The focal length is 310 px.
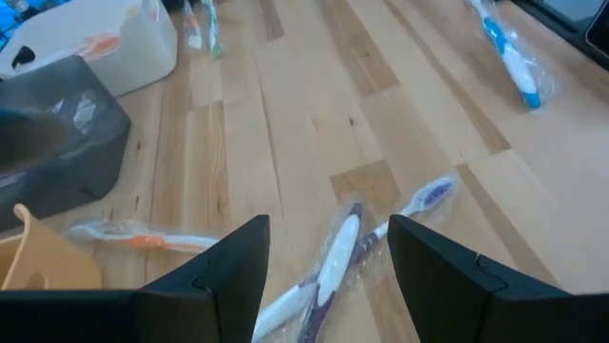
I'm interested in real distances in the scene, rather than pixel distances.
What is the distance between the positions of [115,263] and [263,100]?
0.203 m

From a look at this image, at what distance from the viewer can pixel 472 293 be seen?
63 millimetres

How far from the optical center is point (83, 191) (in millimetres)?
294

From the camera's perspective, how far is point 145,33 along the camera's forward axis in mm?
359

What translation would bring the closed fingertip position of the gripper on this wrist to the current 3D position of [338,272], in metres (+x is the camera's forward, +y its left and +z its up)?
(0.082, -0.010, -0.042)

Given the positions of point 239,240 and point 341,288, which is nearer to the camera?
point 239,240

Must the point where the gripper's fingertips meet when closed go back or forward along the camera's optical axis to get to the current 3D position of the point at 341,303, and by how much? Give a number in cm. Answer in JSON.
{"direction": "forward", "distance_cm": 8.4}

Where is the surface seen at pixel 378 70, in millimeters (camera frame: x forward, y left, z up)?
(305, -71, 104)

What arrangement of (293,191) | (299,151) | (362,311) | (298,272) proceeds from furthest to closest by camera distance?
(299,151), (293,191), (298,272), (362,311)

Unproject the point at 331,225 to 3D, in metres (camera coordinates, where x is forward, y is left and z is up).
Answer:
(0.226, -0.018, -0.037)

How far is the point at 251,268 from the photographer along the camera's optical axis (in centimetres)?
7.9

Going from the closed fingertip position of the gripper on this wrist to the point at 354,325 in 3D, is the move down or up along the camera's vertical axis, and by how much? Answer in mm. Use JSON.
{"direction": "down", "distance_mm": 72}

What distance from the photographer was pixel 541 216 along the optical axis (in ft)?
0.629

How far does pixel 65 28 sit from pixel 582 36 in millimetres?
608

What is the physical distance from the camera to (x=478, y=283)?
61 mm

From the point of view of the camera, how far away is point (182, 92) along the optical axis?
0.372 meters

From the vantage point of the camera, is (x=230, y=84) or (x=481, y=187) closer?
(x=481, y=187)

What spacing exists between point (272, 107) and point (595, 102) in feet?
0.867

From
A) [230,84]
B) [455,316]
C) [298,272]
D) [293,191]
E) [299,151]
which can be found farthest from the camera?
[230,84]

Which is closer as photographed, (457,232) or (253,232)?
(253,232)

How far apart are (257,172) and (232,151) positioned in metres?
0.042

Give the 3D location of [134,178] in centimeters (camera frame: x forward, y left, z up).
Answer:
(31.0, 17.4, -0.4)

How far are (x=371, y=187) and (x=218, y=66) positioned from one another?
0.264 metres

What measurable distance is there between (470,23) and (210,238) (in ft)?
1.058

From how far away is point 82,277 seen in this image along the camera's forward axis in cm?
22.5

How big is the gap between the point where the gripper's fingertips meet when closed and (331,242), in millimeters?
113

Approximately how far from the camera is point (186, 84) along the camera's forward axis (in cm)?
38.1
